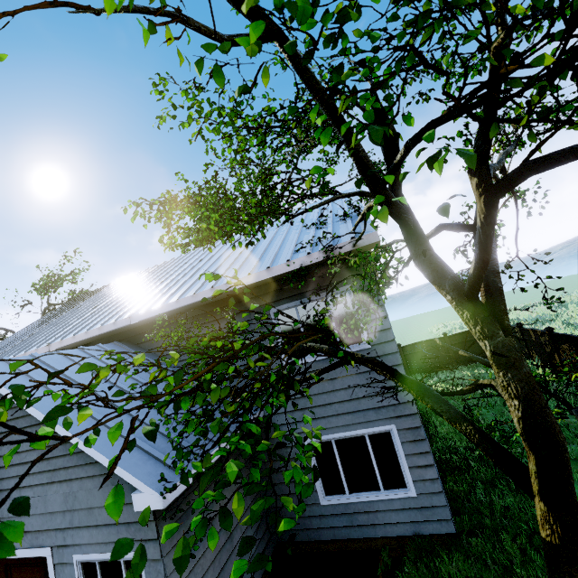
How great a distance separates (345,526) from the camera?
6.11 meters

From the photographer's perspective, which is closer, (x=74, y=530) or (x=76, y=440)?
(x=76, y=440)

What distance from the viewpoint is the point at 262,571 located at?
5.79m

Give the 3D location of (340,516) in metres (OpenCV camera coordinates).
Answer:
(1.10, 4.83, 6.15)

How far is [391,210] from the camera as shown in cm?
262

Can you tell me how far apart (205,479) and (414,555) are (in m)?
6.84

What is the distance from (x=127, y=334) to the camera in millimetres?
8102

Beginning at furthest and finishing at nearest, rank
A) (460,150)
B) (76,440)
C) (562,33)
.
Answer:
(76,440) → (562,33) → (460,150)

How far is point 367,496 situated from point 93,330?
774 centimetres

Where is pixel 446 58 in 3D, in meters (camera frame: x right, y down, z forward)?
(0.68, -0.99, 1.24)

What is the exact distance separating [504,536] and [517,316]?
89.4 ft

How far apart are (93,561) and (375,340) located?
589 cm

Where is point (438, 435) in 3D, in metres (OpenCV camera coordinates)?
(4.98, 4.89, 9.62)

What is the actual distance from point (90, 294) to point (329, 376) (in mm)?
13230

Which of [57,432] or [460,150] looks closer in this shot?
[460,150]

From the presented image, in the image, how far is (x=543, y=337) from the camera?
476 inches

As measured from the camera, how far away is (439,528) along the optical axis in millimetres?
5582

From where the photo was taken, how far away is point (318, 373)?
2426 millimetres

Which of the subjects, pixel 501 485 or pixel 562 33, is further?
pixel 501 485

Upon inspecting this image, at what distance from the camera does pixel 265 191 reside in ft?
13.7

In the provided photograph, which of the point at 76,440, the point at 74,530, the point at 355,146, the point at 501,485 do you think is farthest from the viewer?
the point at 501,485

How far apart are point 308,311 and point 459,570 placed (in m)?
5.25

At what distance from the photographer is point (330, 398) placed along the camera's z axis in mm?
6324
